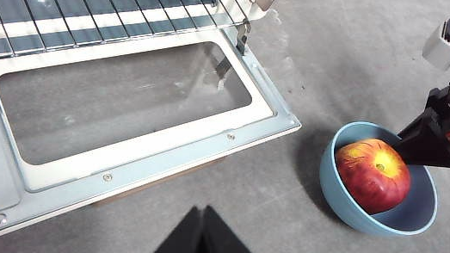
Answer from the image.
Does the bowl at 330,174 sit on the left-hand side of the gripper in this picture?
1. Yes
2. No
2
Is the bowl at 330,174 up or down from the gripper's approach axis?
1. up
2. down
2
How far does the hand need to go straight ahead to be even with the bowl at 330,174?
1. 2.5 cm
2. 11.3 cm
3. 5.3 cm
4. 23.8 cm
4
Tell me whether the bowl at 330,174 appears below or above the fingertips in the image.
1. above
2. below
1
